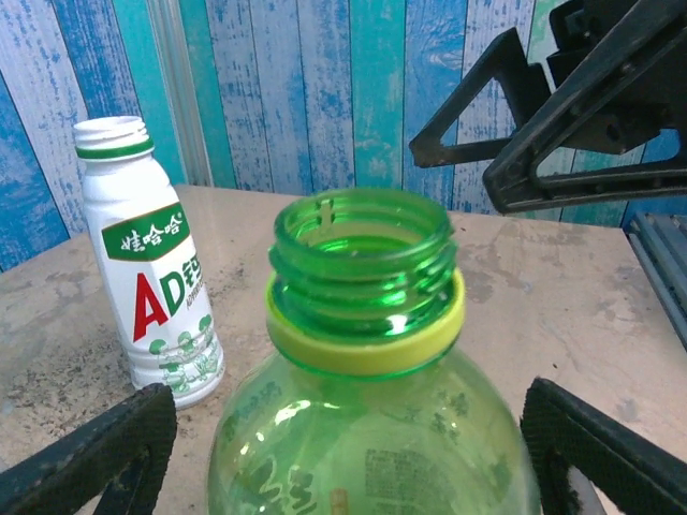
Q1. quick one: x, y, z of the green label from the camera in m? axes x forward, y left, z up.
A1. [0.241, 0.117, 0.011]

